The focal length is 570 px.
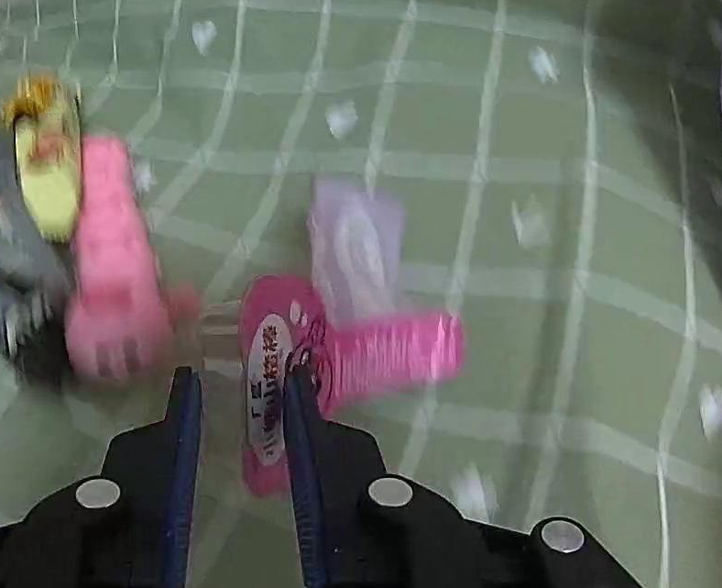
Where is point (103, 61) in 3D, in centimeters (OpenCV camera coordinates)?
(-16.4, -15.1, 31.9)

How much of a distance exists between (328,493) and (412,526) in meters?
0.015

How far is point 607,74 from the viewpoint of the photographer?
0.242 meters

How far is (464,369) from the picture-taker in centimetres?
19.2

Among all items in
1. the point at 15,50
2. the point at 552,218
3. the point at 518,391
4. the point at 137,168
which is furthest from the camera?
the point at 15,50

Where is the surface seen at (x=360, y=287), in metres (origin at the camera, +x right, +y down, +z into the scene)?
(0.000, -0.002, 0.185)

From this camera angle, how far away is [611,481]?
158mm

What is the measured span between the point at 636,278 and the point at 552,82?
4.12 inches

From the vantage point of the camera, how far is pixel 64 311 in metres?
0.181

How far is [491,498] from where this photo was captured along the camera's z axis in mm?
170

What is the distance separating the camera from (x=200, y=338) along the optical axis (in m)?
0.207

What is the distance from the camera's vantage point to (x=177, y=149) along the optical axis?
28.0cm

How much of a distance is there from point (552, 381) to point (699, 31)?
18.9 cm

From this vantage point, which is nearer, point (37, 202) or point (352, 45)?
point (37, 202)

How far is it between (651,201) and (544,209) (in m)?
0.047

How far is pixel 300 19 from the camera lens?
0.911 ft

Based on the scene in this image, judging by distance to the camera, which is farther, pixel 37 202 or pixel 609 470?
pixel 37 202
